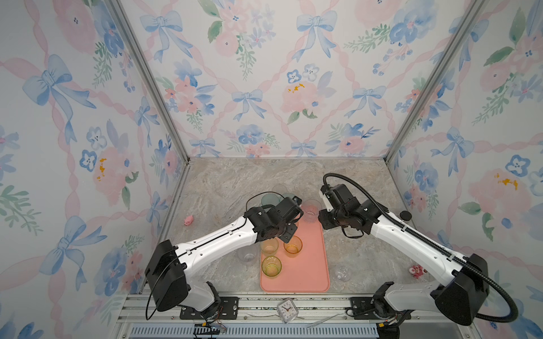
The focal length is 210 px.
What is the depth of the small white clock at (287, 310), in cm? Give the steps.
Edge pixels: (278, 314), (296, 305)
Physical size: about 7.2 cm
Apparent size = sqrt((296 - 278)^2 + (314 - 305)^2) = 20 px
Distance from the camera = focal length * physical size / apparent size = 210 * 7.2 / 20 = 75.6 cm
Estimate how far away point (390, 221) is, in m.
0.518
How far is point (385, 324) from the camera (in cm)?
72.6
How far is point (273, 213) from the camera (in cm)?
59.7
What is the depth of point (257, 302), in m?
0.782
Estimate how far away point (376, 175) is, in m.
1.176
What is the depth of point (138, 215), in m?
0.839
